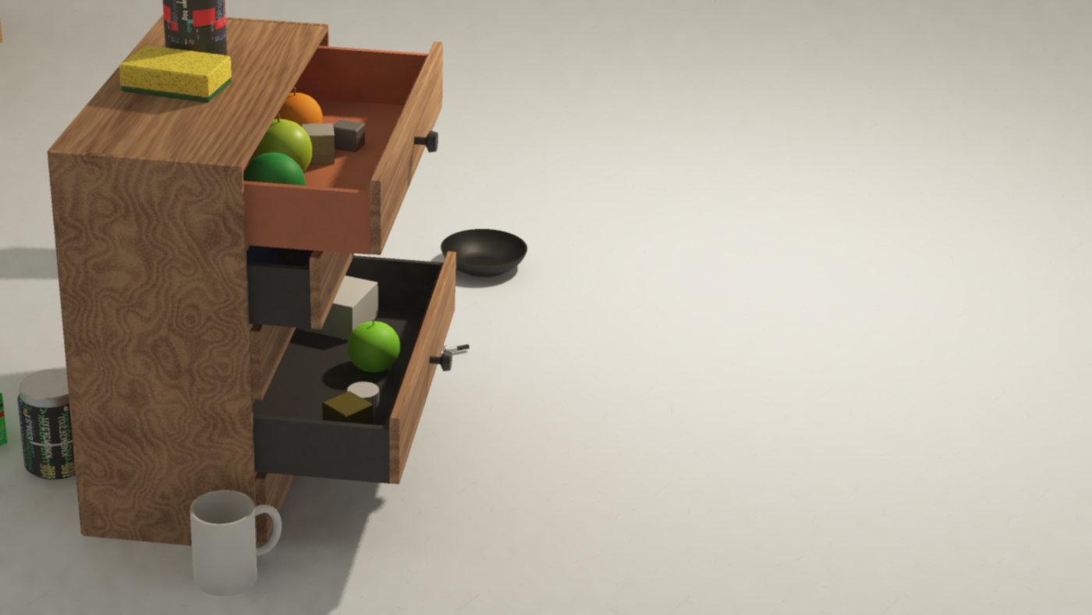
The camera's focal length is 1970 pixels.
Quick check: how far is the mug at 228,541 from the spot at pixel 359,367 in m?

0.37

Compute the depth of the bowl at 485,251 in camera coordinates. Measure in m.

3.18

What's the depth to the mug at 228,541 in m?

2.31

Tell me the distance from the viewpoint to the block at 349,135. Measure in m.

2.48

